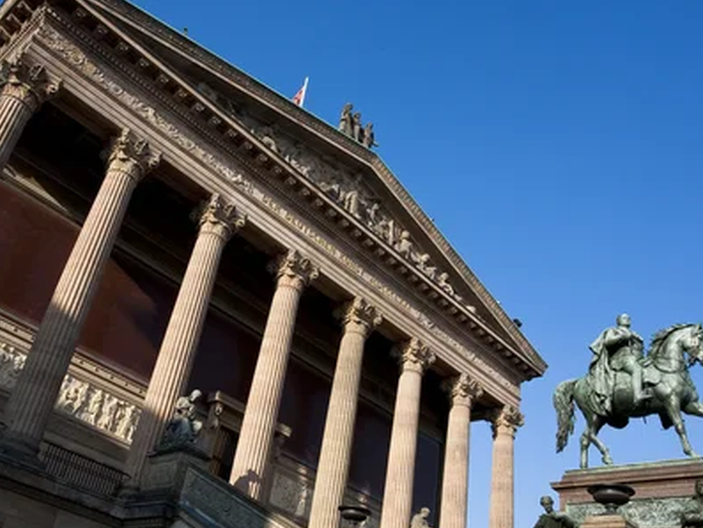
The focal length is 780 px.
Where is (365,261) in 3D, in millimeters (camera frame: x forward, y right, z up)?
(24814, 437, 84)

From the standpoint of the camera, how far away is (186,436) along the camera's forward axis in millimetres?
15309

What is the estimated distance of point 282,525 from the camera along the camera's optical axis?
13223 millimetres

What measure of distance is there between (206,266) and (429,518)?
49.5ft

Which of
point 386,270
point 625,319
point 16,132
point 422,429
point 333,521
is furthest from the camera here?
point 422,429

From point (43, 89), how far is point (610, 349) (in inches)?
520

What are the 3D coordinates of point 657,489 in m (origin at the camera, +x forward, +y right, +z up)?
(11.22, 4.31, -3.18)

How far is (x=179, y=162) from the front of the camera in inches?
775

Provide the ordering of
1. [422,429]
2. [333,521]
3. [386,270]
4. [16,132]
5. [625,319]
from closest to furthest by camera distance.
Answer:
[625,319] → [16,132] → [333,521] → [386,270] → [422,429]

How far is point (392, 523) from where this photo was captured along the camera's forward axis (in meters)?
22.8

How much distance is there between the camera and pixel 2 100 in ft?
55.1

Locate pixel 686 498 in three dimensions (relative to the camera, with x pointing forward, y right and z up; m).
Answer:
(10.85, 4.54, -3.19)

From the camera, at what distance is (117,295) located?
21.2 m

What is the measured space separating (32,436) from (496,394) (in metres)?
18.1

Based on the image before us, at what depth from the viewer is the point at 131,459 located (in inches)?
634

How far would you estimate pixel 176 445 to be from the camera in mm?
14880

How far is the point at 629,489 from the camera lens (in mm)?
9031

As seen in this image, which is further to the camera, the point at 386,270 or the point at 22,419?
the point at 386,270

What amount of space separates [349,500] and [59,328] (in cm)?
1299

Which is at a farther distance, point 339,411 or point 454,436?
point 454,436

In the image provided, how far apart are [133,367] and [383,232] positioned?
9.68 m

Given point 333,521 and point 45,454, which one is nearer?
point 45,454

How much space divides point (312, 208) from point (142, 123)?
6015 mm
